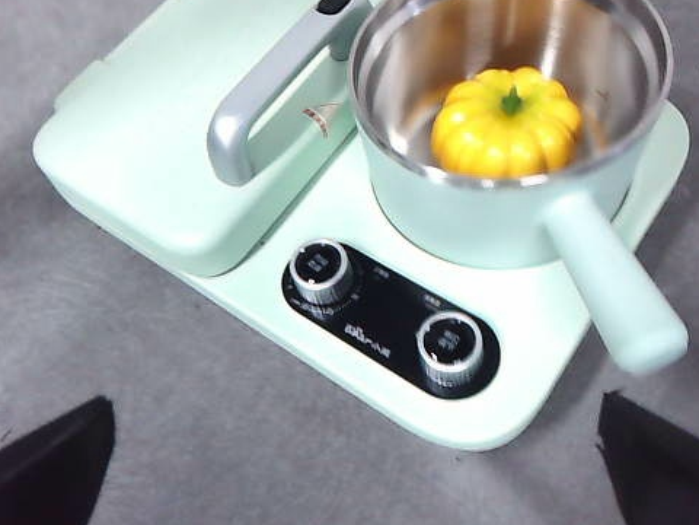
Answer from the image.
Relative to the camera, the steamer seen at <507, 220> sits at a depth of 32 centimetres.
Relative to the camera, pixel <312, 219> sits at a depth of 40 centimetres.
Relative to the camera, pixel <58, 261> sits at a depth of 48 centimetres.
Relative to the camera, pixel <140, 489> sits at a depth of 39 centimetres.
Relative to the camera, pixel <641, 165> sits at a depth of 38 centimetres.
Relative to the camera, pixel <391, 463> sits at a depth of 38 centimetres.
